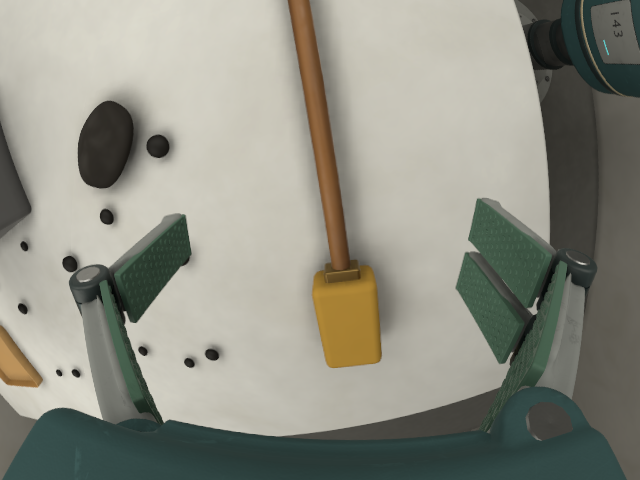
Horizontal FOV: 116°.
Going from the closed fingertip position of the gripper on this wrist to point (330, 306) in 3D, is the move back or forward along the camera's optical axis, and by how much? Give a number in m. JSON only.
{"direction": "forward", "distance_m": 0.341}

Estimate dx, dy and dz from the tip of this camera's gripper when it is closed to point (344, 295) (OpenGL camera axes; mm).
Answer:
(35, -90, -332)

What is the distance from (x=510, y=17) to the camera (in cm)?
37.1

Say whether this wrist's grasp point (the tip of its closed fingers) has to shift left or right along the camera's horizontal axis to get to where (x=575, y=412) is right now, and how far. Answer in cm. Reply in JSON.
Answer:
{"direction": "right", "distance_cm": 4.4}

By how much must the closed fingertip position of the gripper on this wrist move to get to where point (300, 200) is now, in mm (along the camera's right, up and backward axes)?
(-37, 66, -350)

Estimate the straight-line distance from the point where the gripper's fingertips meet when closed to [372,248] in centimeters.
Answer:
39.4

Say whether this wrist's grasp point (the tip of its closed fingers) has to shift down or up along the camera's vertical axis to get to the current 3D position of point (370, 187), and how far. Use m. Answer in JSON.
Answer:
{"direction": "up", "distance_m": 0.087}

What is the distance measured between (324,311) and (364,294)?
2.90 inches

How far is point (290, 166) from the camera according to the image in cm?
50.2

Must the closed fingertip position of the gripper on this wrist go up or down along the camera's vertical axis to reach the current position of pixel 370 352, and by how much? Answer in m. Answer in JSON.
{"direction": "down", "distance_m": 0.208}

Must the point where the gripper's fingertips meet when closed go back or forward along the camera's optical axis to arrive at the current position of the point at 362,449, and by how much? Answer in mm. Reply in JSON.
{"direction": "back", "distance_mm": 132}

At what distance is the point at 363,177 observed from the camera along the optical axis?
0.506m

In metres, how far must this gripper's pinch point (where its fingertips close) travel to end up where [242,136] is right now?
0.373

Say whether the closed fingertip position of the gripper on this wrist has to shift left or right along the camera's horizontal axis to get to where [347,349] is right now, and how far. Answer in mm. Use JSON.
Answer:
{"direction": "right", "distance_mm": 46}

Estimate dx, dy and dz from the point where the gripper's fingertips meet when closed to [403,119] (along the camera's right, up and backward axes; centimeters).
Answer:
(12.7, 19.0, -28.7)

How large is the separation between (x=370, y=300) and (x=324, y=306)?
77mm

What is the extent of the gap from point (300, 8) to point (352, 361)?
596mm

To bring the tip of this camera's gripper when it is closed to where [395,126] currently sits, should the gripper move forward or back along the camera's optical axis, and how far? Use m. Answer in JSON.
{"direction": "forward", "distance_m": 0.293}

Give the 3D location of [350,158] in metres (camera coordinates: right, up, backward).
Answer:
(0.049, 0.130, -0.494)

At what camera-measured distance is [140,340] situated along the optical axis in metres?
0.690
